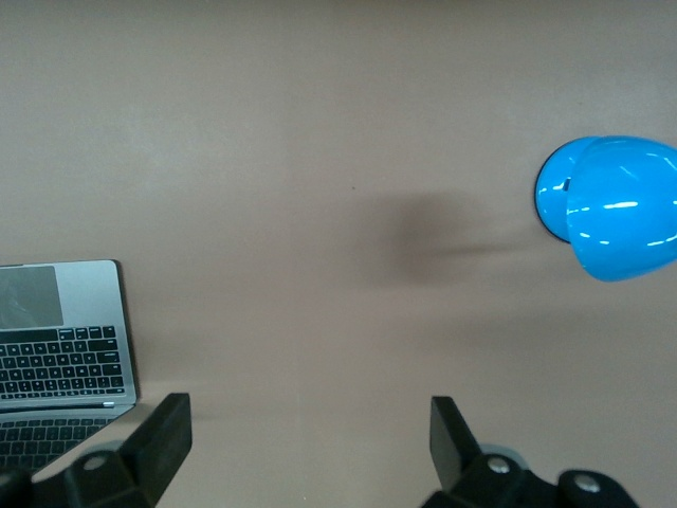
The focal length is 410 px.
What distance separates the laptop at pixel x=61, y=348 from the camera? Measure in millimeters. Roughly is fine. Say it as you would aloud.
Five hundred sixty-nine millimetres
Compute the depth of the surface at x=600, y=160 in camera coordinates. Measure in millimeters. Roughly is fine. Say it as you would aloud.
Three hundred twelve millimetres
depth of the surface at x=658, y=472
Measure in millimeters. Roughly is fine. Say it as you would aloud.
Six hundred four millimetres
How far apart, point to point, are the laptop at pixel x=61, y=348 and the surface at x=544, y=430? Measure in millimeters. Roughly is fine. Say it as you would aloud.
Seven hundred one millimetres
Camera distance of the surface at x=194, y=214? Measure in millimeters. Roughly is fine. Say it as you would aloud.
Five hundred forty-eight millimetres
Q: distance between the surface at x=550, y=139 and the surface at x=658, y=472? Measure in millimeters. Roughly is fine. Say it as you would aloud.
Five hundred nineteen millimetres
